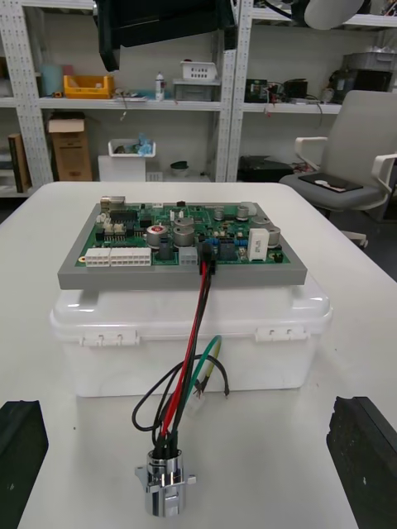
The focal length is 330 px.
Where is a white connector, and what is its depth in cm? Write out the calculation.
Position in the image: (93, 258)
Opposite edges: (85, 257), (108, 257)
Apparent size = 108 − 85 = 23 px
Actual size ≈ 1.8 cm
Distance = focal length × actual size / apparent size = 330 × 1.8 / 23 = 25.8 cm
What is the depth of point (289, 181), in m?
1.950
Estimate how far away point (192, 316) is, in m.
0.273
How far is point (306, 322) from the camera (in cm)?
28.5
